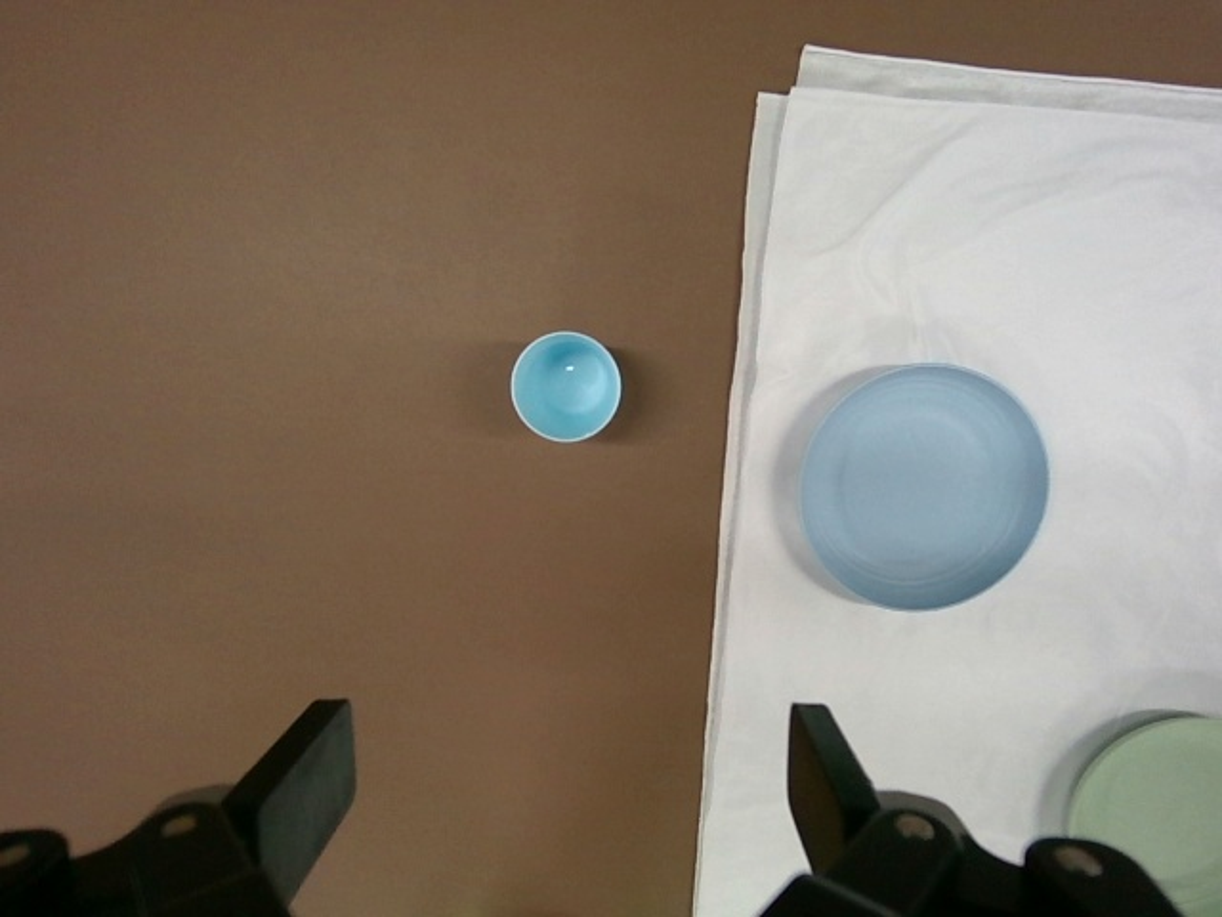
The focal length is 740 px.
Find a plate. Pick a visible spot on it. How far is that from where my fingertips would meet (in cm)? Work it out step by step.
Where the fingertips would meet: pixel (570, 746), depth ≈ 16.4 cm
Plate: pixel (927, 467), depth ≈ 59.2 cm
Forward = object depth - fingertip depth = 59.2 - 16.4 = 42.8 cm
Right of the fingertips ≈ 25.9 cm
Down from the fingertips ≈ -6.2 cm
Distance = √(forward² + right² + down²) = √(42.8² + 25.9² + (-6.2)²) = 50.4 cm
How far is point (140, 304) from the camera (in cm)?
58.7
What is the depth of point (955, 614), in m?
0.61
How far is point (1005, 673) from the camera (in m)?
0.62
